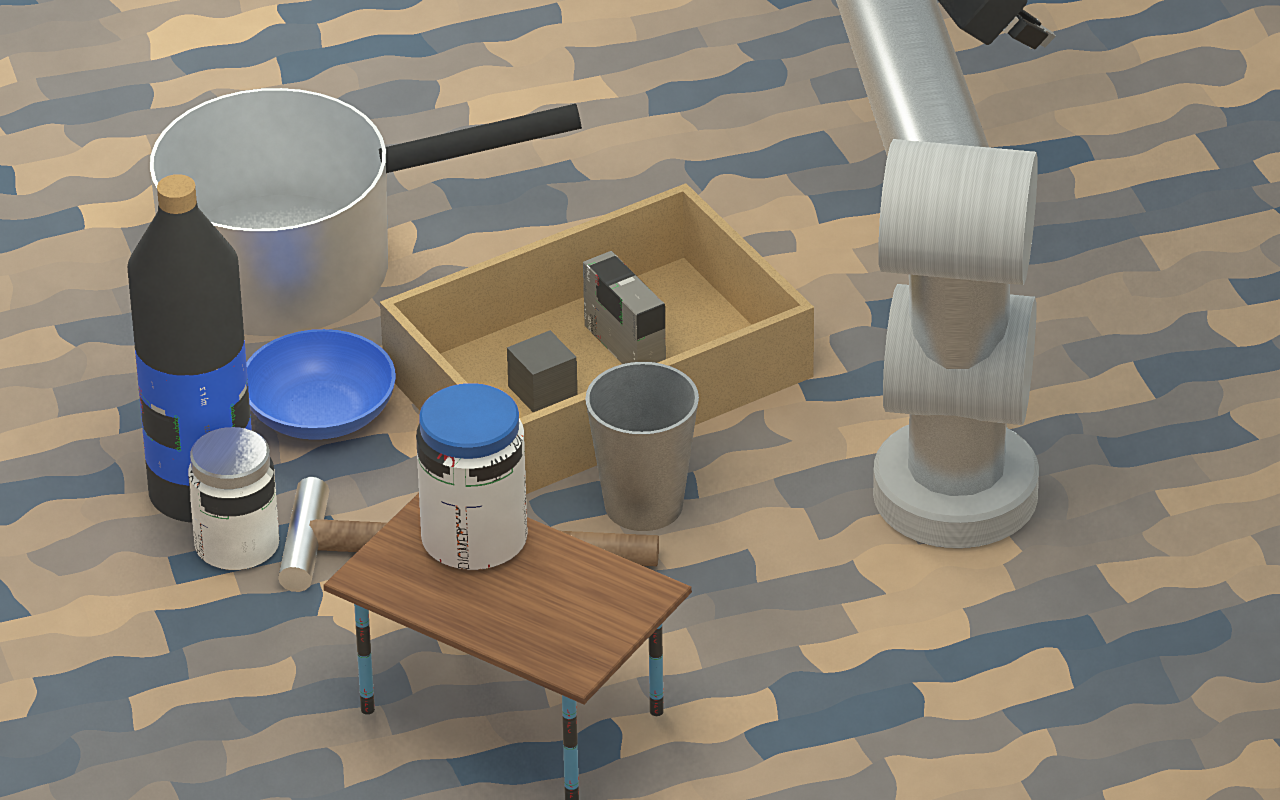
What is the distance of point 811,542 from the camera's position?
4339mm

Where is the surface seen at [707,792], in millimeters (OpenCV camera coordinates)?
(52, 301, 4118)

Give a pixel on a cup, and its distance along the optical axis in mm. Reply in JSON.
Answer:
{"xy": [642, 441], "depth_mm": 4275}

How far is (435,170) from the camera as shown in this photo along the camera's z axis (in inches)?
186.07

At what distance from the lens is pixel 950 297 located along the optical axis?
415.8 centimetres

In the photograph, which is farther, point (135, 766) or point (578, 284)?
point (578, 284)

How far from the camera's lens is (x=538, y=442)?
4.363 meters

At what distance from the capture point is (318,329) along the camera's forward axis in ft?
14.765

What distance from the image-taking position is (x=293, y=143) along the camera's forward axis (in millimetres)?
4660

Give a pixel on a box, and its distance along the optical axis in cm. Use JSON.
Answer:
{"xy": [623, 311], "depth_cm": 447.0}

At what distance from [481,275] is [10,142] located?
0.516m

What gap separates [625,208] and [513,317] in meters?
0.133

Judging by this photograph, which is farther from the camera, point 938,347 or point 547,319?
point 547,319

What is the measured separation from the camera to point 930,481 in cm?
432.7

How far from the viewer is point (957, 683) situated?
4209 millimetres

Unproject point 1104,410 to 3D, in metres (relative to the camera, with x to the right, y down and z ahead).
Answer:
(0.385, 0.009, 4.462)

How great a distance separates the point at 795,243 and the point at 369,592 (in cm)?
69.6

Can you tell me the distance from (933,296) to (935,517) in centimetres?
22.7

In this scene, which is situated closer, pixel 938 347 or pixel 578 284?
pixel 938 347
